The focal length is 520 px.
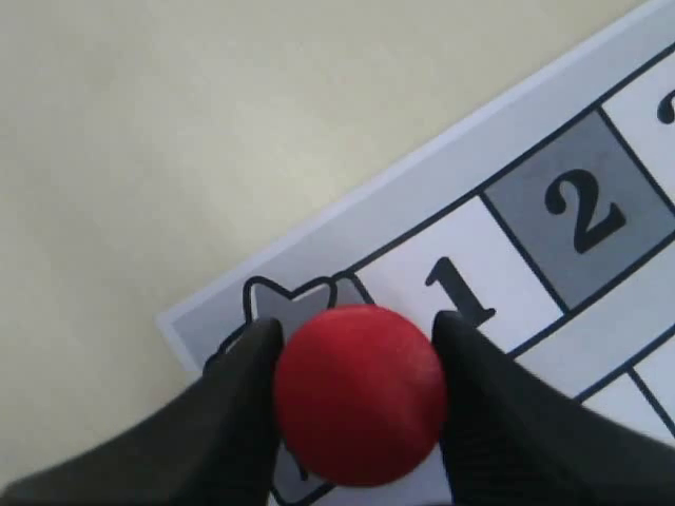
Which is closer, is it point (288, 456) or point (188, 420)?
point (188, 420)

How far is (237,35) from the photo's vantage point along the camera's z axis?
0.168 m

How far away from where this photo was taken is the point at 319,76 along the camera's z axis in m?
0.166

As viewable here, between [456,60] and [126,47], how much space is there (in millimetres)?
105

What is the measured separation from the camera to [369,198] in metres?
0.160

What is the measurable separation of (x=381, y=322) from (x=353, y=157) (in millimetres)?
74

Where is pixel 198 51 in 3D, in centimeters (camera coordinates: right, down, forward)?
(-4.4, -5.8, 16.7)

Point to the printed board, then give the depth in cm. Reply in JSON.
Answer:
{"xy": [591, 306], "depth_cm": 15.5}

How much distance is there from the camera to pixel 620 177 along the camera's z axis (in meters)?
0.162

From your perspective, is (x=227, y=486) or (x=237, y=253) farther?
(x=237, y=253)

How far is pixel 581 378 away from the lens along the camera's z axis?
15.2cm

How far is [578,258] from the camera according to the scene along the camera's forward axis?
6.20 inches

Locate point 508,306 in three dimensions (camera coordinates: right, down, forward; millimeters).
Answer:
(51, 22, 155)

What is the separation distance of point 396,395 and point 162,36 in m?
0.135

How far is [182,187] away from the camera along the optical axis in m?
0.160

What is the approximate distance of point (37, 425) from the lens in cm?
15.0

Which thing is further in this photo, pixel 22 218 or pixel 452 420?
pixel 22 218

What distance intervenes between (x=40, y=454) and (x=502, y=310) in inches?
5.48
